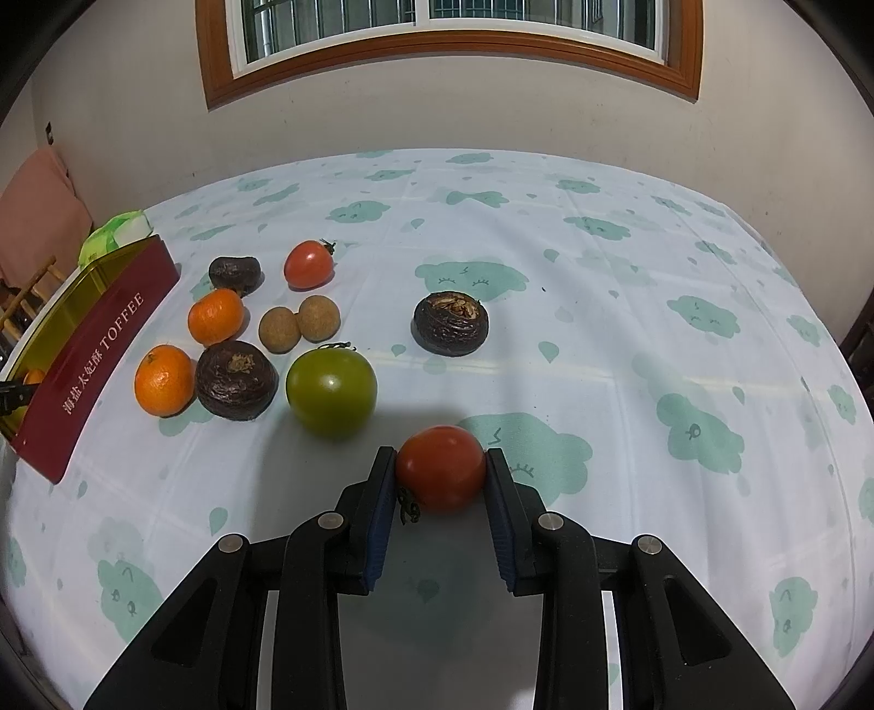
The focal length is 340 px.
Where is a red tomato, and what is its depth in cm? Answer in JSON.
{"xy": [441, 462], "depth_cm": 10.5}
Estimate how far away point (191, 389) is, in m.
0.148
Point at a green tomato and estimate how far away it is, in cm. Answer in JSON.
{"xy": [329, 383], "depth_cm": 12.2}
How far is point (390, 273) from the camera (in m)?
0.218
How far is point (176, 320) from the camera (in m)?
0.204
